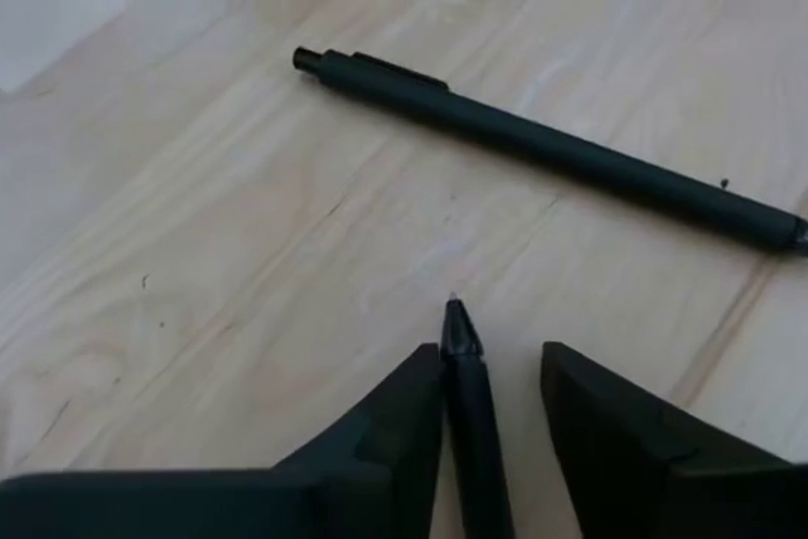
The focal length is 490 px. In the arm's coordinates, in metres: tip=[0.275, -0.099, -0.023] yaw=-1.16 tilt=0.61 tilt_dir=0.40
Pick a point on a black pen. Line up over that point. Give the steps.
Black pen: pixel (466, 404)
Where the gripper would land: (486, 359)
Error right in the picture ≈ -0.006 m
Error up in the picture ≈ -0.011 m
Picture right, in the arm's axes = (cos(yaw), sin(yaw)) = (cos(-1.16), sin(-1.16)) = (0.399, -0.917)
Picture up, in the arm's axes = (-sin(yaw), cos(yaw)) = (0.917, 0.399)
Move = error right × picture right + error up × picture up = -0.006 × (0.399, -0.917) + (-0.011) × (0.917, 0.399) = (-0.012, 0.001) m
Target = tip + move = (0.275, -0.099) + (-0.012, 0.001) = (0.263, -0.098) m
Distance to move = √((-0.012)² + 0.001²) = 0.012 m
Lined up to begin with (within 0.02 m)? 0.012 < 0.02, so yes
